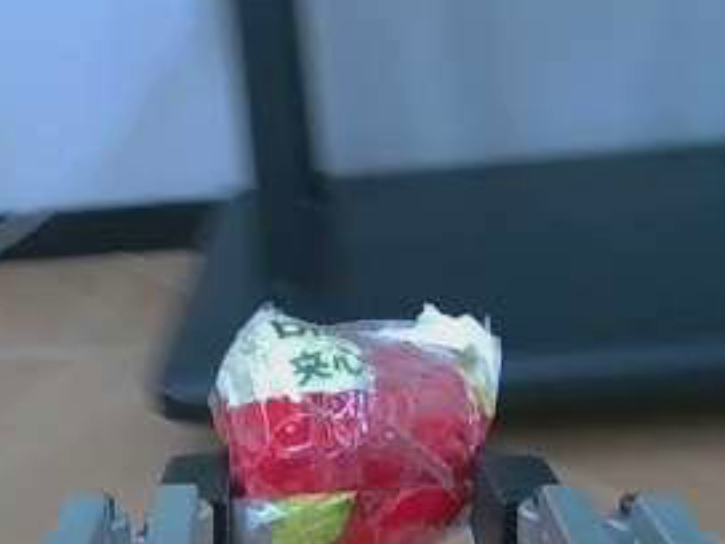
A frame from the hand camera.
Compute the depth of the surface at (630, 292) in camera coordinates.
75.2cm
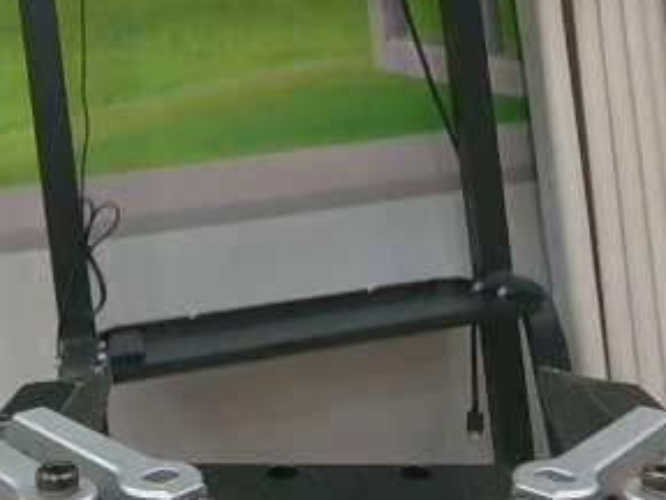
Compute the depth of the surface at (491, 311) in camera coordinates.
98.4cm
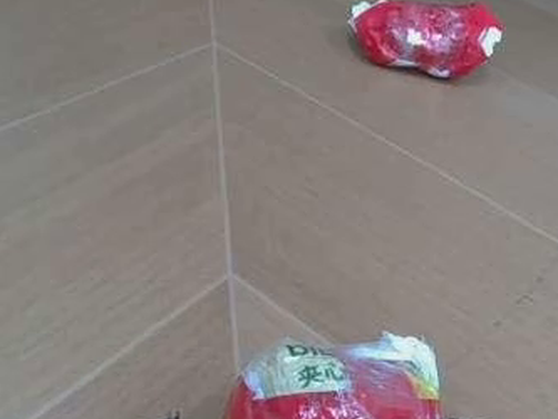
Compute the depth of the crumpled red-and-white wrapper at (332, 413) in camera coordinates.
17.8cm
